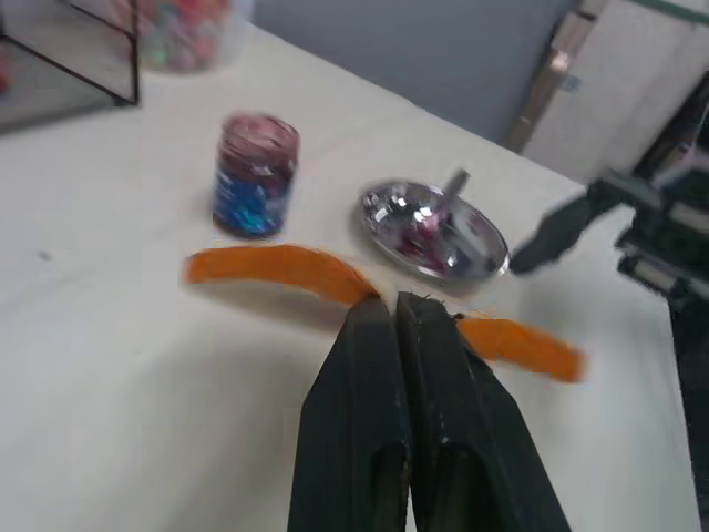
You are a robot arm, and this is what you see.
Calculate the distance from the dish located at (388,211) to pixel (197,235).
A) 17.4 cm
B) 56.5 cm
C) 9.6 cm
D) 31.3 cm
A
Which is farther away in this picture, the dish located at (388,211) or pixel (285,210)?
A) pixel (285,210)
B) the dish located at (388,211)
B
Tell which is farther away: pixel (197,235) or the spoon located at (440,204).
A) the spoon located at (440,204)
B) pixel (197,235)
A
what is distance of pixel (412,269) to the camera
A) 18.1 cm
B) 68.7 cm
C) 35.2 cm
C
Tell me the distance from the viewpoint to pixel (147,366).
A) 23.8 cm
B) 13.8 cm
A
Find the distance between pixel (259,191) and the camera.
A) 58.1 cm
B) 108.5 cm
C) 202.6 cm
D) 31.1 cm
D
Which one is farther, camera-wise: pixel (131,50) or pixel (355,311)?
A) pixel (131,50)
B) pixel (355,311)
A
